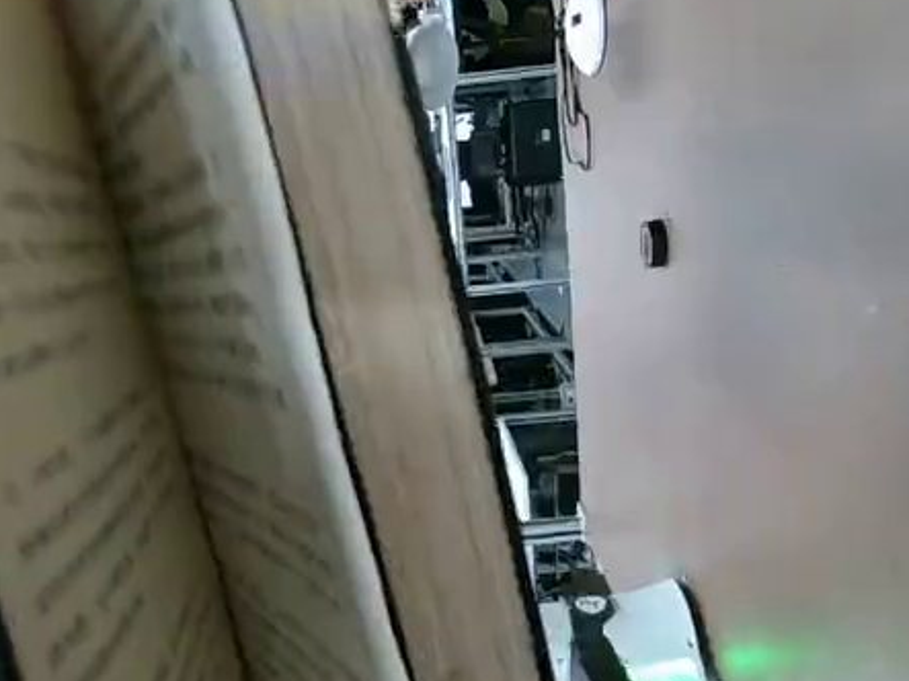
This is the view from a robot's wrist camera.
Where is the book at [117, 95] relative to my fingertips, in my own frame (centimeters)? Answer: Left 3.5 centimetres, up 10.1 centimetres and back 1.9 centimetres.
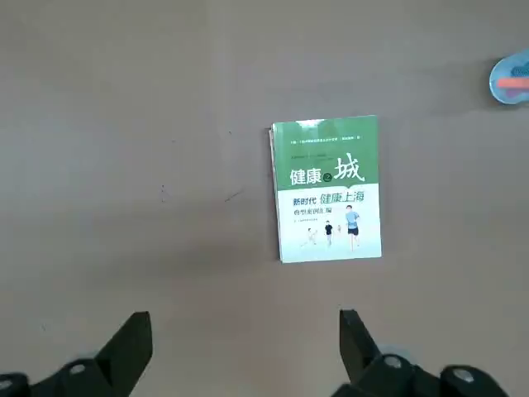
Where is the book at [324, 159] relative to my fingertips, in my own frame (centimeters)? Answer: Right 10.5 centimetres, up 7.8 centimetres and forward 39.1 centimetres.
